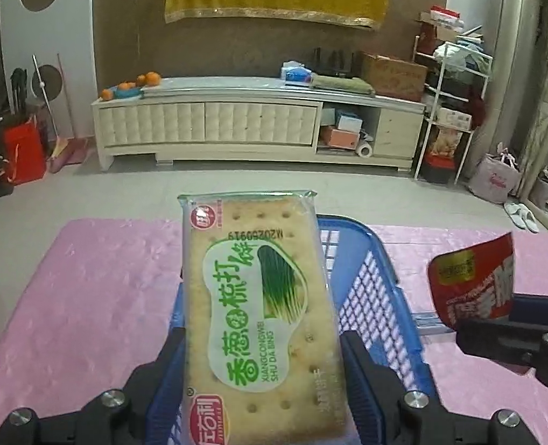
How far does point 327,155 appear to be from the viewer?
1635 mm

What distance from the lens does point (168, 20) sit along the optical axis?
136.2cm

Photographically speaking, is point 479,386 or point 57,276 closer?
point 479,386

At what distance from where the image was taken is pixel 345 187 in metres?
1.530

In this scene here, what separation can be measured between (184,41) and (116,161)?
742mm

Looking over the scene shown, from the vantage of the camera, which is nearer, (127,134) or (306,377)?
(306,377)

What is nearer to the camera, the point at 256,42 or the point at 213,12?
the point at 213,12

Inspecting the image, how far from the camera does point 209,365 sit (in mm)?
96

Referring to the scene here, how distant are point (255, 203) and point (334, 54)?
1.776 metres

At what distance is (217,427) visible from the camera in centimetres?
8.4

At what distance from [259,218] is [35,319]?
0.356 m

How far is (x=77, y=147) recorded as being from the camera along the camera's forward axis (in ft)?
5.473

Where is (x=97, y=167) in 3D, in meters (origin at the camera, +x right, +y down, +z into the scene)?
(-0.933, -0.310, 1.563)

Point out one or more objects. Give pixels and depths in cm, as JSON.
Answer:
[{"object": "red bag", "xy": [473, 286], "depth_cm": 12.7}, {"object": "cracker pack", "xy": [258, 318], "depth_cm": 10.9}, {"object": "blue basket", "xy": [375, 318], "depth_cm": 26.9}]

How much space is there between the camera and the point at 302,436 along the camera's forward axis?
8.6cm

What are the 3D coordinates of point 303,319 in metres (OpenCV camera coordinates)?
(0.010, 0.033, 0.111)

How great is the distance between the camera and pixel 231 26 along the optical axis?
4.979 ft

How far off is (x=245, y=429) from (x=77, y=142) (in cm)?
204.2
